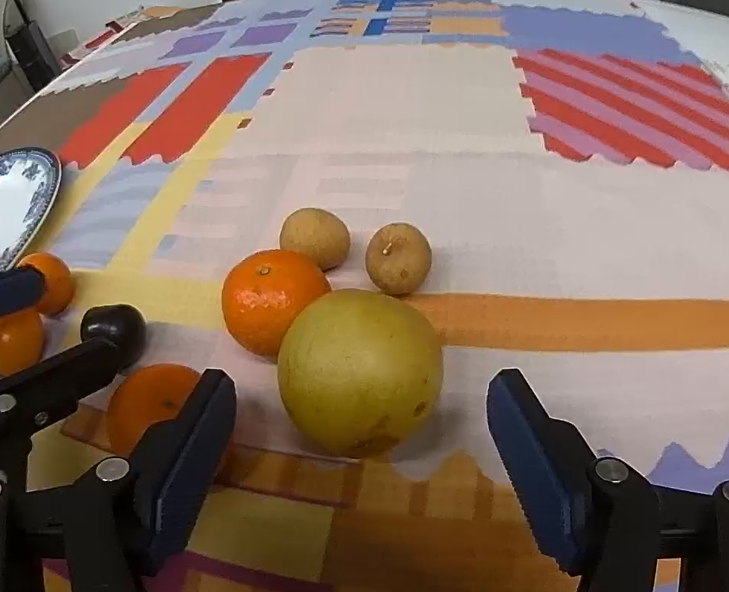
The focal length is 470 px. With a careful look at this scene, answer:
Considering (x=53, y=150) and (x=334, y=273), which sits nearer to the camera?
(x=334, y=273)

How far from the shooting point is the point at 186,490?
0.083 meters

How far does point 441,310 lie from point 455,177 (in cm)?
8.6

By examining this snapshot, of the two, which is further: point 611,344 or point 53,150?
point 53,150

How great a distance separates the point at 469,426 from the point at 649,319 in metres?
0.087

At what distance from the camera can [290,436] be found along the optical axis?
0.152 m

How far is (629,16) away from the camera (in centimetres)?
40.5

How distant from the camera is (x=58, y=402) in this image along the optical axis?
11.7 centimetres

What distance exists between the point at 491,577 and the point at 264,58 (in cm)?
41.5

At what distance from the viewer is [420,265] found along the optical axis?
172 millimetres

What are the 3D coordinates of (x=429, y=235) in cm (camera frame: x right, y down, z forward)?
(2.9, -2.6, 20.6)

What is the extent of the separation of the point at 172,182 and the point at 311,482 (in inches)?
7.78

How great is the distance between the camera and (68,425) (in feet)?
0.516

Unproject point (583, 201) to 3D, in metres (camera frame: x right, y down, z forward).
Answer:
(0.109, -0.045, 0.211)

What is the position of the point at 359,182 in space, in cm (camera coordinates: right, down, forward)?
(-0.2, -5.8, 23.6)

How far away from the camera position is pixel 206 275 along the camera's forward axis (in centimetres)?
20.4

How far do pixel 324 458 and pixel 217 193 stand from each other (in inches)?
6.33

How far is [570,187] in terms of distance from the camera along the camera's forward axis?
218 millimetres

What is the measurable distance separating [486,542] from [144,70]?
49.8 centimetres

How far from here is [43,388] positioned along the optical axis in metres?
0.114

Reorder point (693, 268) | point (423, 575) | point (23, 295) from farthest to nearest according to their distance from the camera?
point (693, 268) → point (23, 295) → point (423, 575)

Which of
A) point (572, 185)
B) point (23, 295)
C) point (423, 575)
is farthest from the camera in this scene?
point (572, 185)

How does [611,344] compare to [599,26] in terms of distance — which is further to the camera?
[599,26]
